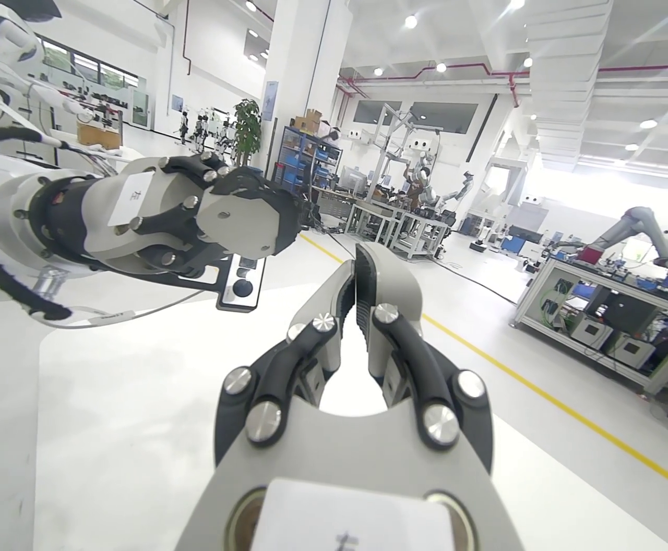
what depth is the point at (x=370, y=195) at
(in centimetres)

The estimated depth of the point at (x=370, y=195) from the camera is 461.8 centimetres.

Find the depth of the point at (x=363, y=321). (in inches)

From where the picture was taken, the point at (x=363, y=321) is about 4.5 inches away.

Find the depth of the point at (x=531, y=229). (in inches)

Looking through the camera, the point at (x=531, y=229) is about 228.2 inches away.

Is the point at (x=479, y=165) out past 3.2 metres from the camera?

yes

